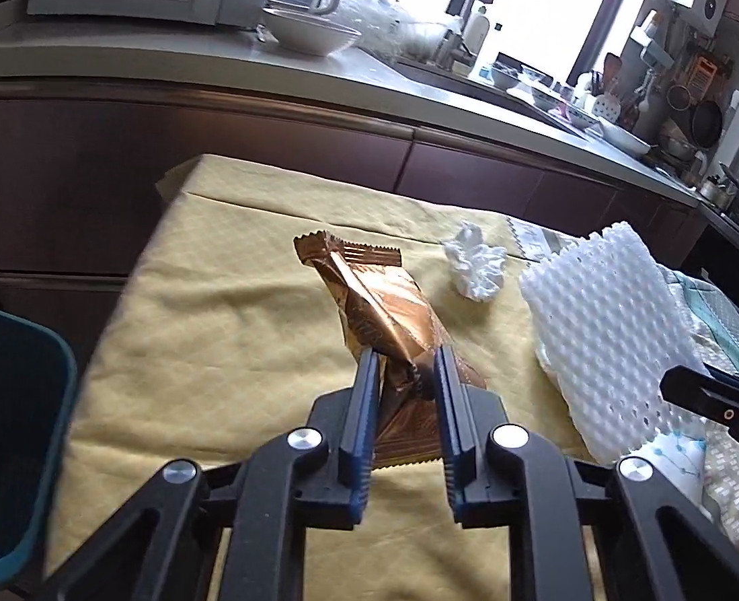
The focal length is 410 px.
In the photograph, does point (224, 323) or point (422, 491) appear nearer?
point (422, 491)

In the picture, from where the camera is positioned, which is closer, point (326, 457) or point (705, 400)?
point (326, 457)

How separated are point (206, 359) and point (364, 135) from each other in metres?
0.468

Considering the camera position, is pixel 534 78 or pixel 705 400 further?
pixel 534 78

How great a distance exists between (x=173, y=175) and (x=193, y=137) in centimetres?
11.5

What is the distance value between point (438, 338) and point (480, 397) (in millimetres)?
47

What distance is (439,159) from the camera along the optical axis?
2.181 feet

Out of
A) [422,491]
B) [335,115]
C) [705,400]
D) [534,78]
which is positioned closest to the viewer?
[705,400]

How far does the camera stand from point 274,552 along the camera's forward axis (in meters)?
0.054

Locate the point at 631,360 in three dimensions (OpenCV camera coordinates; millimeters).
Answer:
(157, 41, 214)

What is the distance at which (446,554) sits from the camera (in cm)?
17.2

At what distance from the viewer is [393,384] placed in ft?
0.402

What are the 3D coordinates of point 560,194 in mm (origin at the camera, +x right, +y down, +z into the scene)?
(434, -235, 849)

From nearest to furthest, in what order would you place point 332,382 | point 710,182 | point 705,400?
1. point 705,400
2. point 332,382
3. point 710,182

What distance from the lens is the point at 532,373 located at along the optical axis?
29.4 cm

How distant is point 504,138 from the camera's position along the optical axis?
0.685m

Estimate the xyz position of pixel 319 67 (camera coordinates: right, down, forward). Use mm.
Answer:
(-78, -329, 522)

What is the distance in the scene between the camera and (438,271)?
14.07 inches

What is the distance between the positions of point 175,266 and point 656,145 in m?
2.057

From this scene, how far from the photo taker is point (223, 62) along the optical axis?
43.6 centimetres

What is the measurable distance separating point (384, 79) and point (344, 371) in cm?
52.8

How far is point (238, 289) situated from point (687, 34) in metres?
2.190

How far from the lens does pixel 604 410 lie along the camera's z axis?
21.3cm
